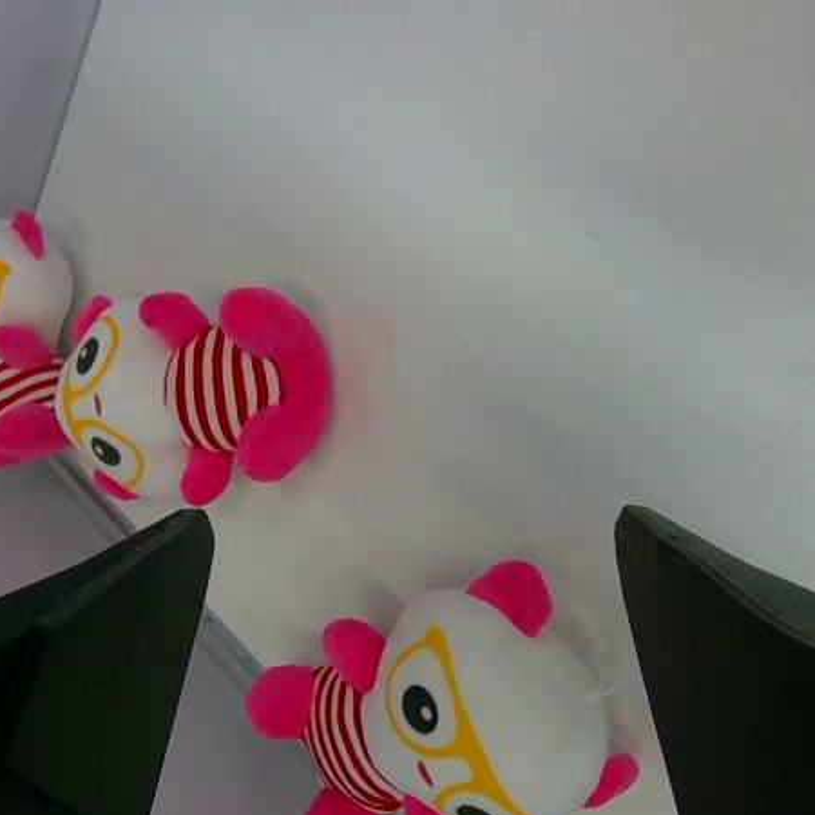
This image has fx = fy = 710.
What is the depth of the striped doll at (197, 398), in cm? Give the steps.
Physical span: about 17.4 cm
Endpoints: (56, 407), (329, 390)
Apparent span = sqrt((329 - 56)^2 + (407 - 390)^2) = 274 px
Distance from the camera = focal length * physical span / apparent span = 710 * 17.4 / 274 = 45.1 cm
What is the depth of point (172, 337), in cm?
41.6
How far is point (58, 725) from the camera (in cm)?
8.8
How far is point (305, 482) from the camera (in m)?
0.456
